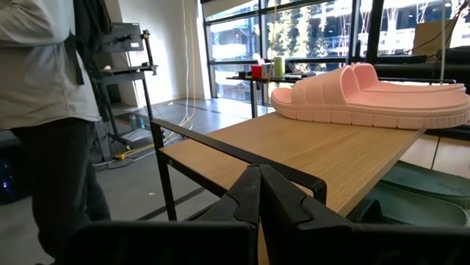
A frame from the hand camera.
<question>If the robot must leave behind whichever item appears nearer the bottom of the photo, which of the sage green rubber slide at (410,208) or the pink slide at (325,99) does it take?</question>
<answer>the pink slide</answer>
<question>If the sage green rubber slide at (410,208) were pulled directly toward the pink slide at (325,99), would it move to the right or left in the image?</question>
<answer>left</answer>
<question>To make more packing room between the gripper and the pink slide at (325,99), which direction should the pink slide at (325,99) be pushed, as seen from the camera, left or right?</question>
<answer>right</answer>
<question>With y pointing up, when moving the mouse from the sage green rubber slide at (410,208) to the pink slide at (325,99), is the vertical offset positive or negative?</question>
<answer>positive</answer>
